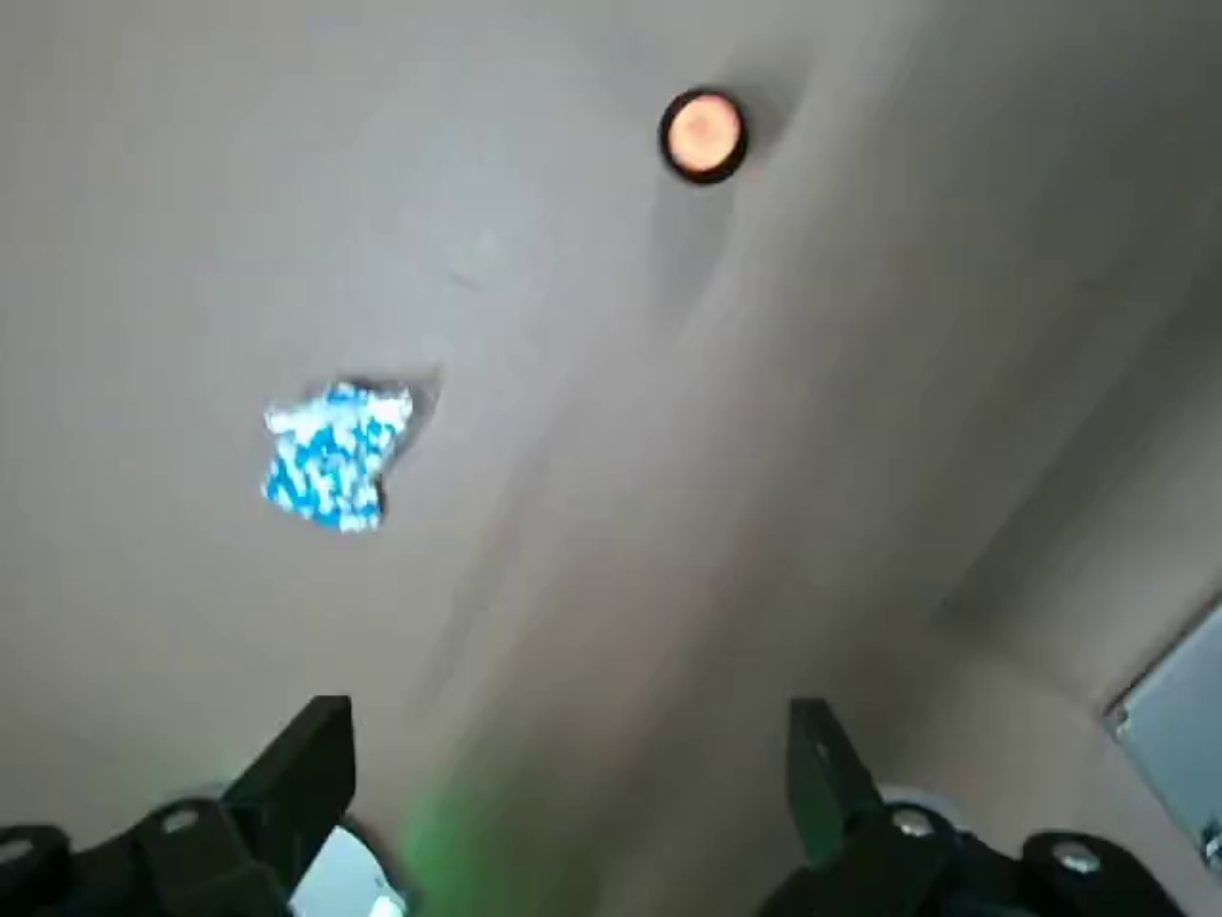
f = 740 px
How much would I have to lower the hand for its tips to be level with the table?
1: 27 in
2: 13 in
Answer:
2
